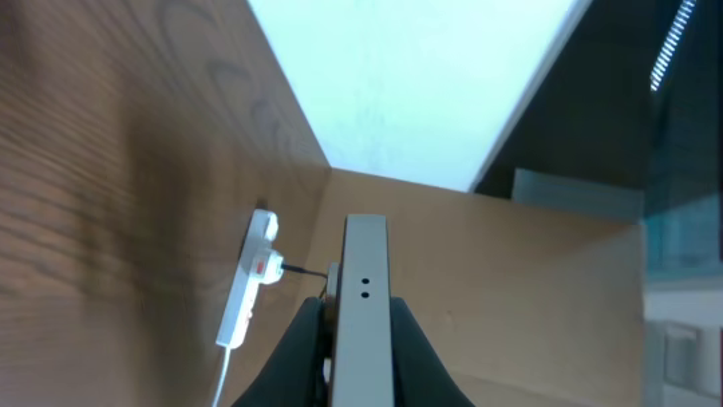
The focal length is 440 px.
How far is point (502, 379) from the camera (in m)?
0.92
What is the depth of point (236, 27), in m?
0.51
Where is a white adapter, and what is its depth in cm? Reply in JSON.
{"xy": [260, 264], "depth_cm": 63.5}
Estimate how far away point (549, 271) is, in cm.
98.1
